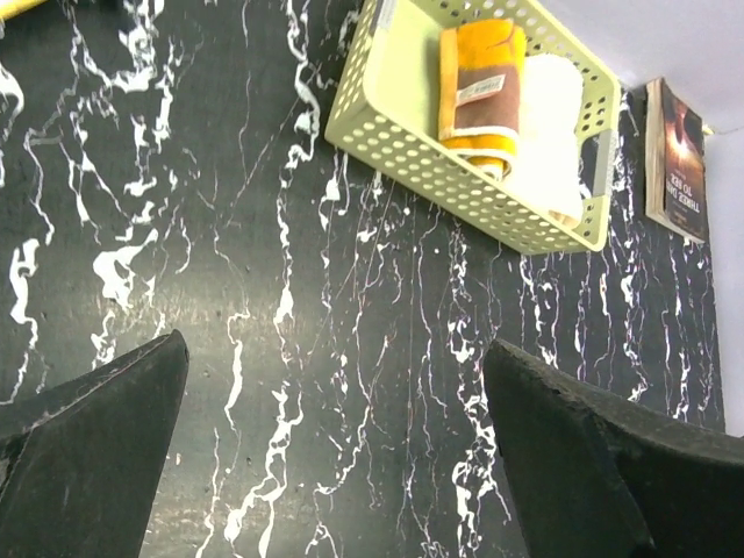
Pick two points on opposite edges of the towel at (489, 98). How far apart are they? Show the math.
Real size ≈ 7.1 cm
Endpoints: (441, 98), (519, 99)
Apparent size = √((519 - 441)² + (99 - 98)²) = 78 px
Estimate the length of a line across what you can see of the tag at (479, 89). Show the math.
Real size ≈ 4.3 cm
Endpoints: (457, 97), (503, 82)
Apparent size = √((503 - 457)² + (97 - 82)²) = 48 px
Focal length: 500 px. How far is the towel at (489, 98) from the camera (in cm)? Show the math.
Depth = focal length · real size / apparent size = 500 · 7.1 / 78 = 45.5 cm
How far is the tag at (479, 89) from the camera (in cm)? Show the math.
Depth = focal length · real size / apparent size = 500 · 4.3 / 48 = 44.8 cm
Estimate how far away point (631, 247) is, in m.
0.662
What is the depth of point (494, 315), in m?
0.513
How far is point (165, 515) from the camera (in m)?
0.332
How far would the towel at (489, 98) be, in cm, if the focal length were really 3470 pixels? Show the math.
Depth = focal length · real size / apparent size = 3470 · 7.1 / 78 = 315.9 cm
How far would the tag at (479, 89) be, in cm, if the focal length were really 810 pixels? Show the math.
Depth = focal length · real size / apparent size = 810 · 4.3 / 48 = 72.6 cm
